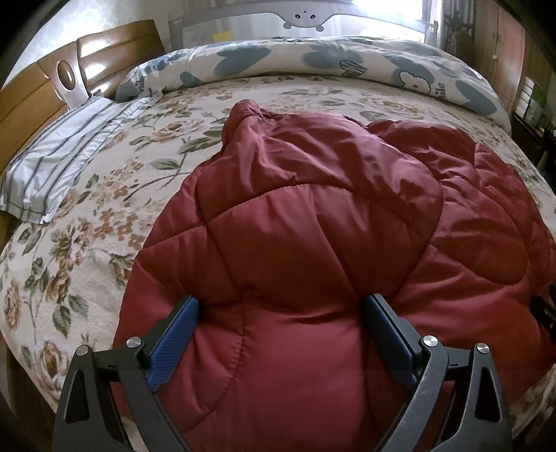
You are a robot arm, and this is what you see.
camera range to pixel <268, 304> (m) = 0.115
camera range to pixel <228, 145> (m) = 0.175
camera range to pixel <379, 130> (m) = 0.200
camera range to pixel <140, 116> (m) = 0.563
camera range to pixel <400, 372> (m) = 0.069
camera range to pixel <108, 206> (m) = 0.295
